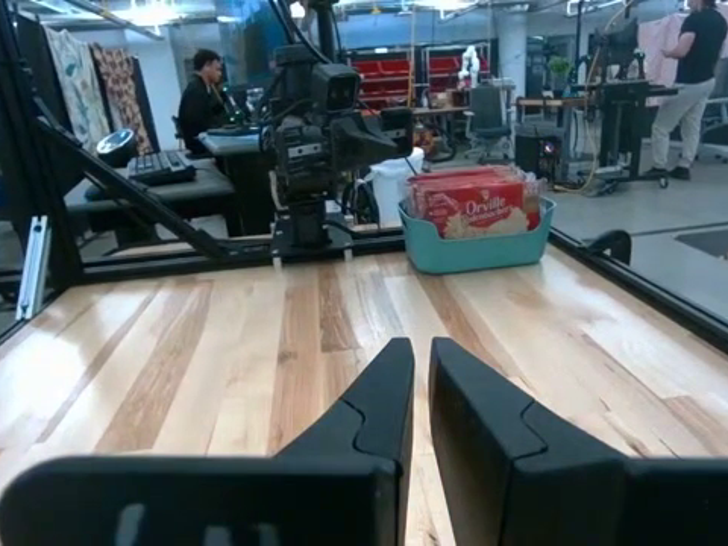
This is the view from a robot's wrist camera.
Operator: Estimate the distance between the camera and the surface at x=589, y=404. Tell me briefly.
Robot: Somewhere near 0.38 m.
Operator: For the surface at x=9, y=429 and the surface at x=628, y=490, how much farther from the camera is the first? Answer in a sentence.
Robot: The surface at x=9, y=429 sits 0.37 m further back.
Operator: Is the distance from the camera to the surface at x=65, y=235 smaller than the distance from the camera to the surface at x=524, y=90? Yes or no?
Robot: Yes
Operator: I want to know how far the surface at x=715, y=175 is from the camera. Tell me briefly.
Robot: Depth: 4.51 m.
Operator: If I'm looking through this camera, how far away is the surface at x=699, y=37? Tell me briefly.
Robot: About 3.97 m.
